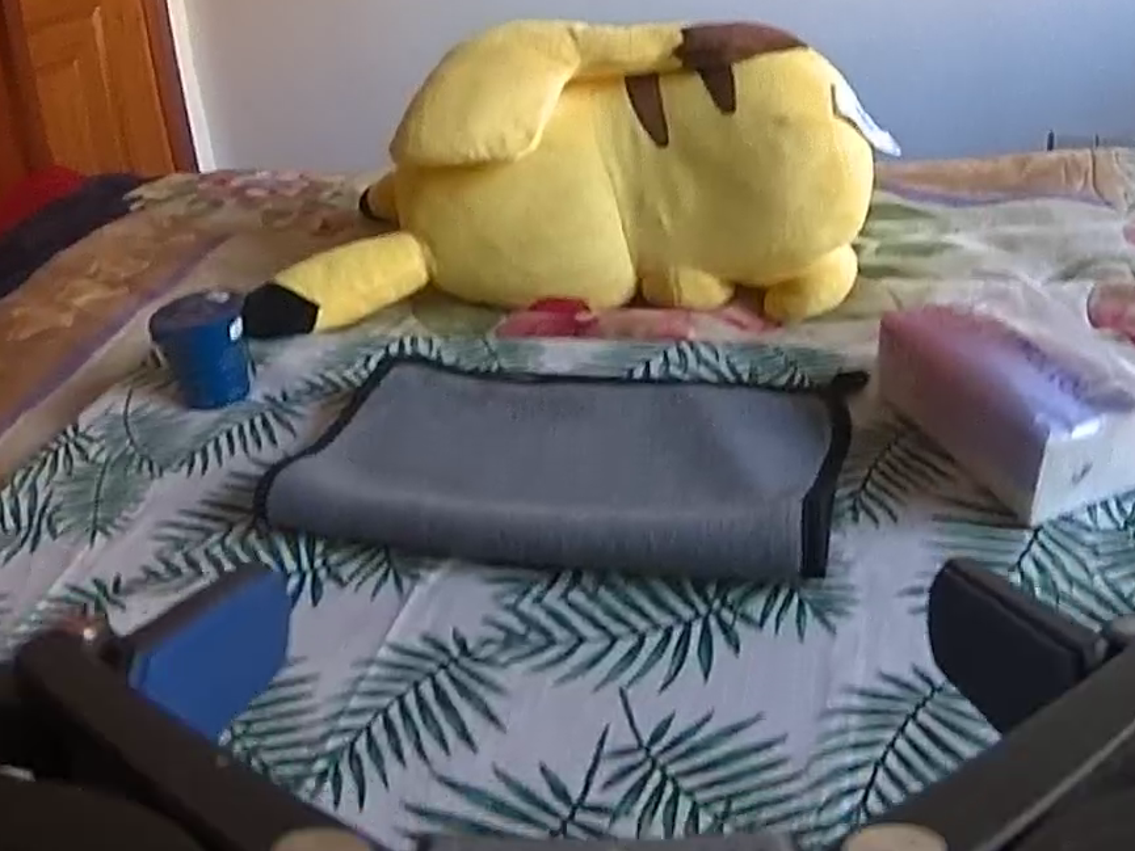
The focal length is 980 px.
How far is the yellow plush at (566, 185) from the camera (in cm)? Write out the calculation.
Actual size ≈ 21.9 cm
Endpoints: (561, 23), (570, 299)
Size in the image = √((570 − 561)² + (299 − 23)²) = 276 px
Distance = focal length × actual size / size in the image = 980 × 21.9 / 276 = 77.8 cm
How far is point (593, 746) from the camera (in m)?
0.353
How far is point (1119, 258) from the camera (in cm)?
76.0
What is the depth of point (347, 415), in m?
0.571
